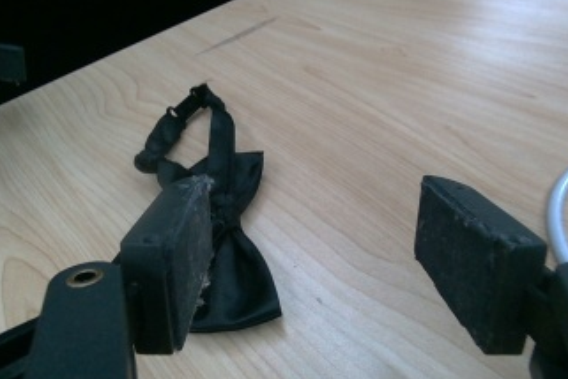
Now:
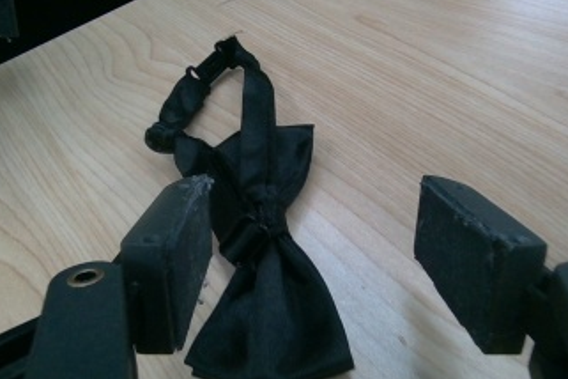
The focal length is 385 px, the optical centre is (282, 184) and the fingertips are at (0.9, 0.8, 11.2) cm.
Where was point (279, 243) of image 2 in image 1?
[233, 234]
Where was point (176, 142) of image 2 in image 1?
[158, 165]
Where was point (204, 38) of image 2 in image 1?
[181, 82]
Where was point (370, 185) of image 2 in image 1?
[305, 195]
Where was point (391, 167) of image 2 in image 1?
[322, 182]
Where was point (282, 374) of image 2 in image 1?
[231, 320]
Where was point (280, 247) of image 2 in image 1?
[233, 237]
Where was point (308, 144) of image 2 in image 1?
[258, 166]
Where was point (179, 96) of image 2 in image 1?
[161, 130]
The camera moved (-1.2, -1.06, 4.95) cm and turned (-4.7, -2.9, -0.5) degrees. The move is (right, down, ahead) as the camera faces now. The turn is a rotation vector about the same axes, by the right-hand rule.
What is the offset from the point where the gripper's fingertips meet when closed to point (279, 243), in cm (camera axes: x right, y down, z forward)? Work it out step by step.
Same point in image 1: (233, 234)
Lens distortion: small
With the camera's turn undone = (233, 234) rotated by (4.7, 2.9, 0.5) degrees = (253, 202)
Shift in y = 202 - 243 = -41 px
Pixels from centre = 202 - 184 = 18 px
Depth = (focal length * move down - pixels from centre * move ahead) / shift = (385 * (-1.06) - 18 * 4.95) / (-41) = (-408.1 - 89.1) / (-41) = -497.2 / (-41) = 12.1 cm
Right of the camera = (x - centre x) * depth / focal length = (279 - 282) * 12.1 / 385 = -0.1 cm
Down from the camera = (y - centre y) * depth / focal length = (243 - 184) * 12.1 / 385 = 1.9 cm
From the fingertips = (right, down, depth) - fingertips = (-0.1, 1.9, 12.1) - (0.9, 0.8, 11.2) = (-1.0, 1.1, 0.9) cm
Between the fingers? maybe
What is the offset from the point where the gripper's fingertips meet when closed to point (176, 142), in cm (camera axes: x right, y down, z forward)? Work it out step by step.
Same point in image 1: (158, 165)
Lens distortion: small
With the camera's turn undone = (158, 165) rotated by (4.7, 2.9, 0.5) degrees = (179, 133)
Shift in y = 133 - 142 = -9 px, too small to triangulate
Depth by eye ~ 16.1 cm
Right of the camera = (x - centre x) * depth / focal length = (176 - 282) * 16.1 / 385 = -4.4 cm
Down from the camera = (y - centre y) * depth / focal length = (142 - 184) * 16.1 / 385 = -1.8 cm
From the fingertips = (right, down, depth) - fingertips = (-4.4, -1.8, 16.1) - (0.9, 0.8, 11.2) = (-5.3, -2.6, 4.9) cm
Between the fingers? no
